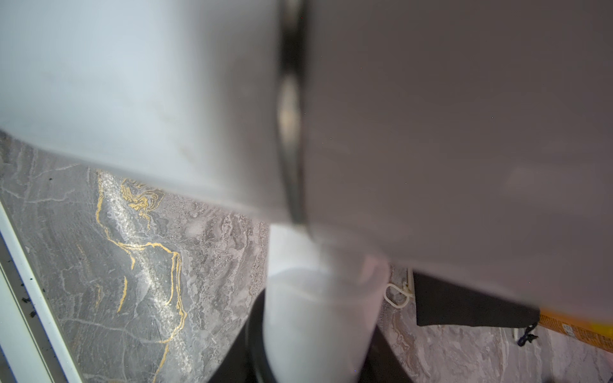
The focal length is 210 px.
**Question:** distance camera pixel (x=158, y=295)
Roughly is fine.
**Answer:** 23 cm

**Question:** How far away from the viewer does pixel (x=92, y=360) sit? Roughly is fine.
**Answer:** 21 cm

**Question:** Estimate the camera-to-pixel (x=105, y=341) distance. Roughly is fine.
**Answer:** 21 cm

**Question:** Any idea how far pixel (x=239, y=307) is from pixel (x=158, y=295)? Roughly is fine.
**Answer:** 9 cm

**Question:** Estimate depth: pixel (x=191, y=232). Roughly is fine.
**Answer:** 24 cm

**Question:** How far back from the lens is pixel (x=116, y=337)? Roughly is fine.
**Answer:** 21 cm

